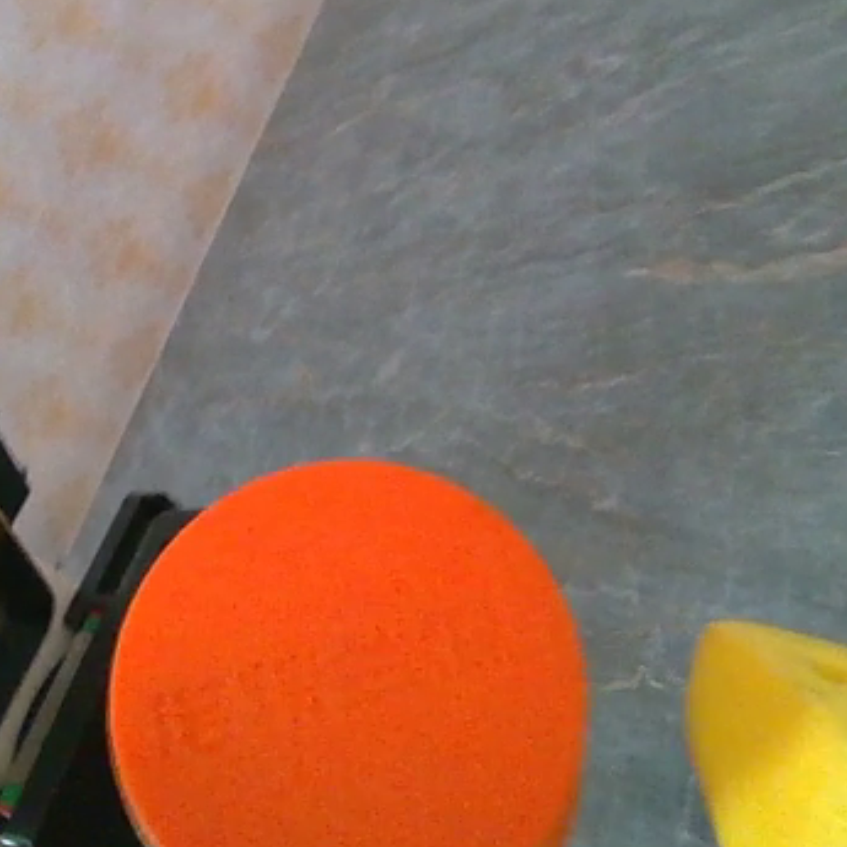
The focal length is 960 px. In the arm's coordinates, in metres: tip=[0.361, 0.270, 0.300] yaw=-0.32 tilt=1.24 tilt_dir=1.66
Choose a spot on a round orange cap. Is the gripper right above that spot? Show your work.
Round orange cap: at (349, 669)
Spot straight below the gripper: (328, 675)
Error right in the picture ~ 0.001 m
Error up in the picture ~ 0.001 m
Picture right, in the arm's axes = (cos(yaw), sin(yaw)) = (cos(-0.32), sin(-0.32)) = (0.949, -0.315)
Picture up, in the arm's axes = (-sin(yaw), cos(yaw)) = (0.315, 0.949)
Move = error right * picture right + error up * picture up = 0.001 * (0.949, -0.315) + 0.001 * (0.315, 0.949) = (0.001, 0.001) m
Target = tip + move = (0.361, 0.270) + (0.001, 0.001) = (0.362, 0.271) m
Distance to move = sqrt(0.001**2 + 0.001**2) = 0.001 m
Lined up (within 0.02 m)? 0.001 < 0.02, so yes
